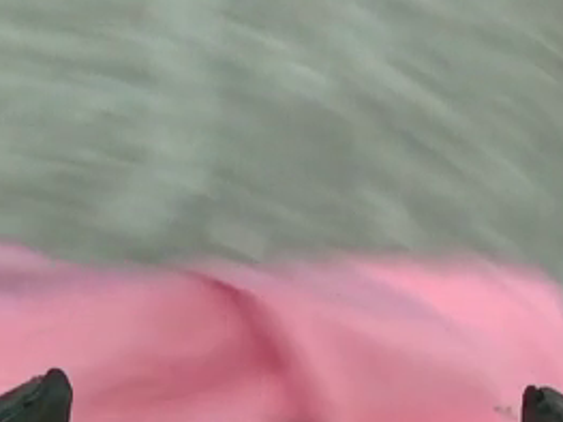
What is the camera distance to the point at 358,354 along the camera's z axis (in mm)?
339

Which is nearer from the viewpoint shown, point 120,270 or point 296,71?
point 120,270

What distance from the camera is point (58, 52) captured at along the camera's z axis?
36.6cm

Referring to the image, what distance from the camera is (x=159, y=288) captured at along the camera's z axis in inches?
13.14

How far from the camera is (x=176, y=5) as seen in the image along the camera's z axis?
0.398 meters

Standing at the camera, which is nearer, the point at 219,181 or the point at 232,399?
the point at 232,399

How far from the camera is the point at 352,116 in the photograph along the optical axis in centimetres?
43.4

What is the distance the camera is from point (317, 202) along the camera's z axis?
413 millimetres

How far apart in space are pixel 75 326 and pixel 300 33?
0.645ft

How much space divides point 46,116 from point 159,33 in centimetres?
6.8

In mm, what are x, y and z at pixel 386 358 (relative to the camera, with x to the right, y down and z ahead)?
(44, 62, 345)

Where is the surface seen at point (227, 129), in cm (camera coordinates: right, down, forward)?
(-2.4, -3.7, 39.8)

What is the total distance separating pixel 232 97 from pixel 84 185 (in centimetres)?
8.5

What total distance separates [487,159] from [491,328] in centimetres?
12.5

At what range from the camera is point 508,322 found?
1.286ft

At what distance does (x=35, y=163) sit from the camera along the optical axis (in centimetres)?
35.1

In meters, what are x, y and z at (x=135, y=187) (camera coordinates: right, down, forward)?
(-0.063, -0.009, 0.370)

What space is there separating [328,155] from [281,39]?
61mm

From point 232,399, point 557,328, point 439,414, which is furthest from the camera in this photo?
point 557,328

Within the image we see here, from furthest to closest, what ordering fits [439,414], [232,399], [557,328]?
1. [557,328]
2. [439,414]
3. [232,399]

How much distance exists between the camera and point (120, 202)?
1.198 ft

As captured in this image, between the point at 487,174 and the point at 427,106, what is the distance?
53 mm

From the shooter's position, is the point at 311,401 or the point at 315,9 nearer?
the point at 311,401
